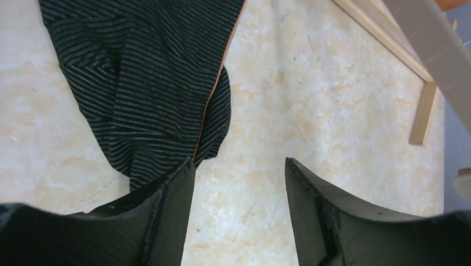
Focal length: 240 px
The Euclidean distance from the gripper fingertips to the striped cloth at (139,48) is 147 millimetres.
